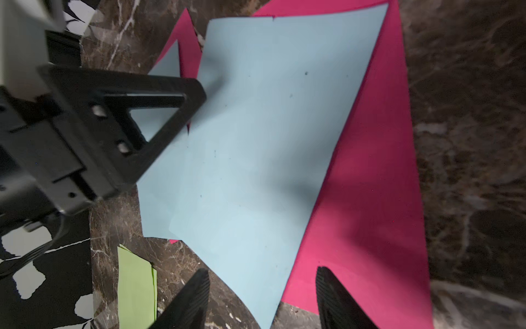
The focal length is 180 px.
**Tell me whether the green sheet seen at (137, 274) is left or right of the end effector.
(a) right (b) left**
b

